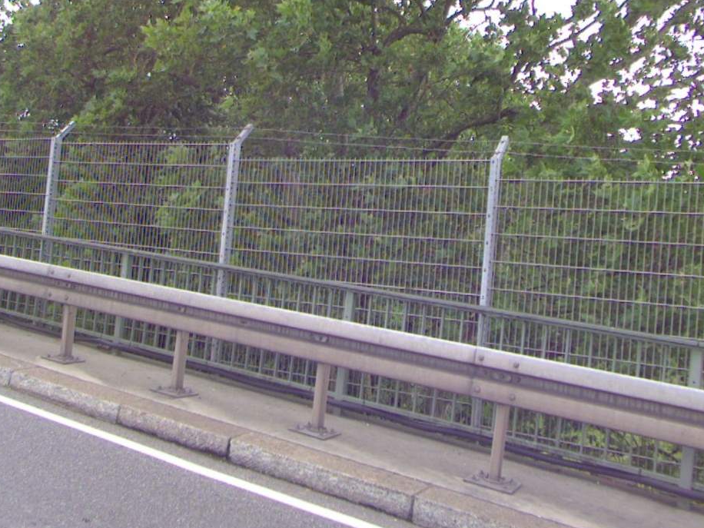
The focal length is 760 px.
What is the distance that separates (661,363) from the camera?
19.2ft

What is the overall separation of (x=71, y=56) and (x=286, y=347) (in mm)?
10227

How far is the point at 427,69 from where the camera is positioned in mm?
7170

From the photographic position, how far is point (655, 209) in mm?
5660

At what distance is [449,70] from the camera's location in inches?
274

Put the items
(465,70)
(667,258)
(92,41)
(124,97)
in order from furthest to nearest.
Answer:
(92,41)
(124,97)
(465,70)
(667,258)

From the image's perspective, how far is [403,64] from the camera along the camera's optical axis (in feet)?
23.3

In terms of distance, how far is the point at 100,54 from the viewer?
11612 mm

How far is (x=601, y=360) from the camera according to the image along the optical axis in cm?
638

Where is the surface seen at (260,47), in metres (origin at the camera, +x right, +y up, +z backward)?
(-0.89, 2.02, -7.24)

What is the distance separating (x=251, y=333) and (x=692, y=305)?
10.8 feet

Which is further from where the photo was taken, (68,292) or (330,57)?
(330,57)

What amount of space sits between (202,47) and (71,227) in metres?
3.53

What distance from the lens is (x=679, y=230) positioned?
612cm

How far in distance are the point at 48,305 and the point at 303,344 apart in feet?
12.3

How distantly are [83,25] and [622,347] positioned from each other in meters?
9.28

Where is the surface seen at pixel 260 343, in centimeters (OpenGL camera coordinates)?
(-68, -56, -557)

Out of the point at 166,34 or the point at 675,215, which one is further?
the point at 166,34

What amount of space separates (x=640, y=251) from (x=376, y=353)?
228 cm

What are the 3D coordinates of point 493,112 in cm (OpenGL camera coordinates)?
(162, 169, -879)

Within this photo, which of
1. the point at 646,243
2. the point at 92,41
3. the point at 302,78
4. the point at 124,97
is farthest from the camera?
the point at 92,41

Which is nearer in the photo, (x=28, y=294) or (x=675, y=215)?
(x=675, y=215)

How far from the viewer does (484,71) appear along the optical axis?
6986 millimetres
